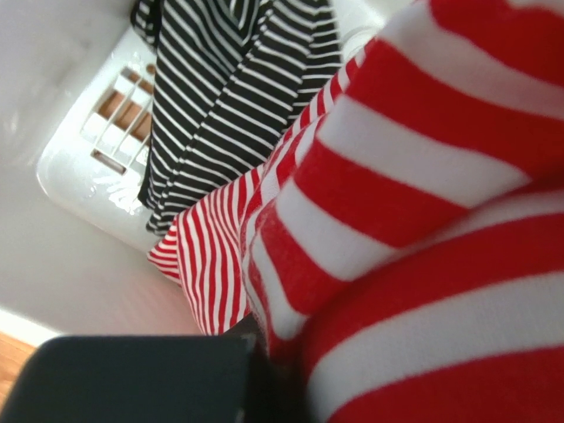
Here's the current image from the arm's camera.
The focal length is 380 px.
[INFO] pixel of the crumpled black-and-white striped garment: (224,97)
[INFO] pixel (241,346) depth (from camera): 3.4 cm
